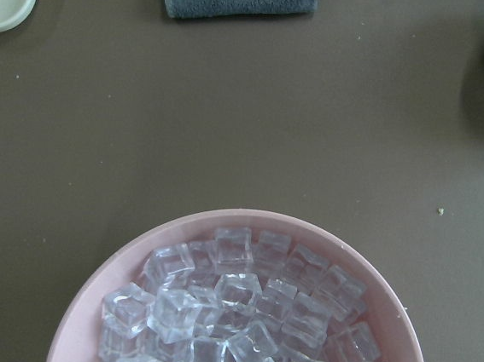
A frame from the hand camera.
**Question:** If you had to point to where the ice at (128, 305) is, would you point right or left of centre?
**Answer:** Left.

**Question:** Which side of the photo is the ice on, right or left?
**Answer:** Left.

